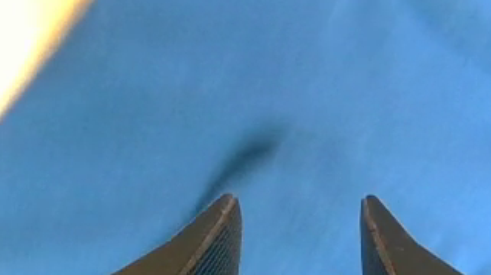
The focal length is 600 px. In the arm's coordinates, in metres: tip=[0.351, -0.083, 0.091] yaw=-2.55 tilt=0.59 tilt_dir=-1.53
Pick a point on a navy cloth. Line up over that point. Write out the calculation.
Navy cloth: pixel (340, 29)
Spot straight below the gripper: (234, 109)
Error right in the picture ≈ 0.041 m
Error up in the picture ≈ 0.027 m
Picture right, in the arm's axes = (cos(yaw), sin(yaw)) = (cos(-2.55), sin(-2.55)) = (-0.830, -0.558)
Picture up, in the arm's axes = (-sin(yaw), cos(yaw)) = (0.558, -0.830)
Move = error right × picture right + error up × picture up = 0.041 × (-0.830, -0.558) + 0.027 × (0.558, -0.830) = (-0.019, -0.045) m
Target = tip + move = (0.351, -0.083) + (-0.019, -0.045) = (0.332, -0.128) m
Length of the move = √((-0.019)² + (-0.045)²) = 0.049 m
Lined up to begin with (within 0.02 m)? 0.049 ≥ 0.02, so no
